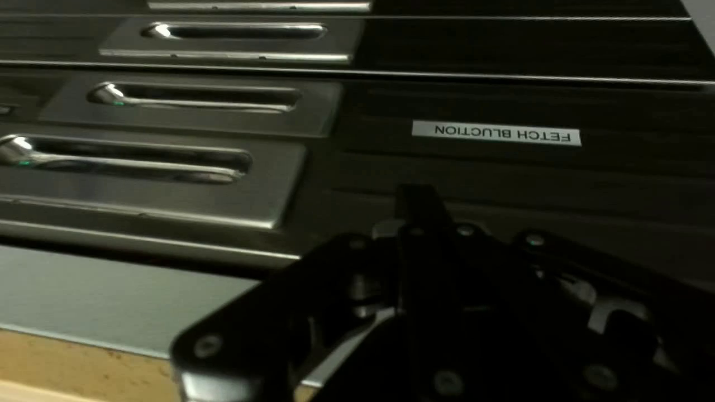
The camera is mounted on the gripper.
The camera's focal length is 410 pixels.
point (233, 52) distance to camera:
33.0 centimeters
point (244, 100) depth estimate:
30.3 centimeters
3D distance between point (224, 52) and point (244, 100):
5.9 centimeters
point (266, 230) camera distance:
21.3 centimeters
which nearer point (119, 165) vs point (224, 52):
Point (119, 165)
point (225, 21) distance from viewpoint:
36.8 centimeters
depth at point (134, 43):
34.9 centimeters
